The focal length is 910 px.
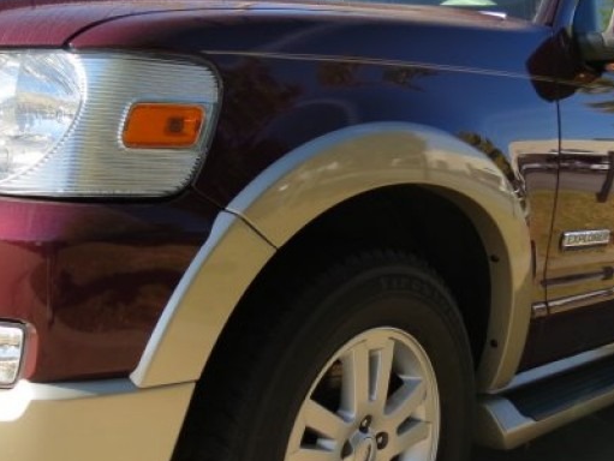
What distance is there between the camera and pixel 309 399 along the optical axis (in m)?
1.92

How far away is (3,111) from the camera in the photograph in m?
1.59

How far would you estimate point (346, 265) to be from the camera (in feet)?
6.35

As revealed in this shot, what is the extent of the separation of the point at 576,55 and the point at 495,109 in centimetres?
52

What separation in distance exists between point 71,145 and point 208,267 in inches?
12.6

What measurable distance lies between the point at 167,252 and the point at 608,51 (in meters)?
1.62

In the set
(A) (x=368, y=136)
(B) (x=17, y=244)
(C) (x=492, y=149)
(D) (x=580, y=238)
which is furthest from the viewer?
(D) (x=580, y=238)

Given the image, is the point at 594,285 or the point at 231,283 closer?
the point at 231,283

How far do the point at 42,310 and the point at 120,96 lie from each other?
0.40 meters

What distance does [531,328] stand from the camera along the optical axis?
8.43 feet

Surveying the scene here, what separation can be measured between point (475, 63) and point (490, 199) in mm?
343

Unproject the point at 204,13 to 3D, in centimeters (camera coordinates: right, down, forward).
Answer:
(-20, -43, 178)

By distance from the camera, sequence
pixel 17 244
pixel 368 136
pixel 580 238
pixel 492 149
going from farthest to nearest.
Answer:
pixel 580 238 → pixel 492 149 → pixel 368 136 → pixel 17 244

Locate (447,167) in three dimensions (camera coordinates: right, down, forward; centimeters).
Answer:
(32, -14, 212)

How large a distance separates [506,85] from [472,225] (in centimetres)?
36

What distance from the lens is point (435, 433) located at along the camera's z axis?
2.28 meters

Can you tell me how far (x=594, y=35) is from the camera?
8.74ft

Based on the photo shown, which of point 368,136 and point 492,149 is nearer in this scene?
point 368,136

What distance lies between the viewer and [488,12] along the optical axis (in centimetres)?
268

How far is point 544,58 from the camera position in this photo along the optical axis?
255 cm

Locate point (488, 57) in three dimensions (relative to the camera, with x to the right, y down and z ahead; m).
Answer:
(0.45, -0.44, 2.35)

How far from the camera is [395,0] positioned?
9.77 feet

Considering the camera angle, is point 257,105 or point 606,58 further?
point 606,58
